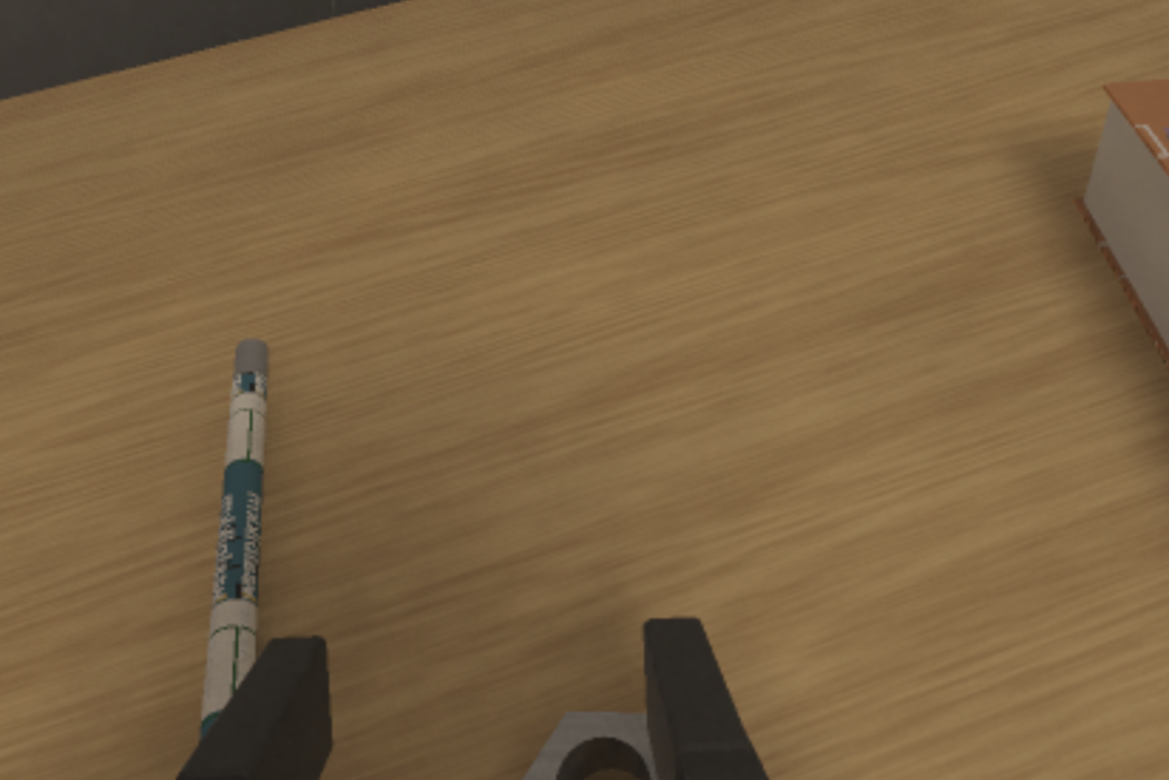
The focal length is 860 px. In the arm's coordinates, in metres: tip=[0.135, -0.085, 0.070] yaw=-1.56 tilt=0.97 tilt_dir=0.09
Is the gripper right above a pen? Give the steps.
Pen: at (236, 534)
Going straight down, the gripper lands at: (523, 772)
Error right in the image ≈ -0.052 m
Error up in the image ≈ 0.043 m
Image right, in the arm's axes = (cos(yaw), sin(yaw)) = (cos(-1.56), sin(-1.56)) = (0.011, -1.000)
Image up, in the arm's axes = (-sin(yaw), cos(yaw)) = (1.000, 0.011)
Move = error right × image right + error up × image up = -0.052 × (0.011, -1.000) + 0.043 × (1.000, 0.011) = (0.042, 0.052) m
Goal = tip + move = (0.135, -0.085) + (0.042, 0.052) = (0.177, -0.033) m
Length of the move = √(0.042² + 0.052²) = 0.067 m
Lined up (within 0.02 m)? 0.067 ≥ 0.02, so no
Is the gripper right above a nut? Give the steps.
Nut: at (585, 758)
Going straight down, the gripper lands at: (523, 772)
Error right in the image ≈ 0.010 m
Error up in the image ≈ -0.002 m
Image right, in the arm's axes = (cos(yaw), sin(yaw)) = (cos(-1.56), sin(-1.56)) = (0.011, -1.000)
Image up, in the arm's axes = (-sin(yaw), cos(yaw)) = (1.000, 0.011)
Move = error right × image right + error up × image up = 0.010 × (0.011, -1.000) + (-0.002) × (1.000, 0.011) = (-0.002, -0.010) m
Goal = tip + move = (0.135, -0.085) + (-0.002, -0.010) = (0.133, -0.095) m
Length of the move = √((-0.002)² + (-0.010)²) = 0.010 m
Lined up (within 0.02 m)? 0.010 < 0.02, so yes
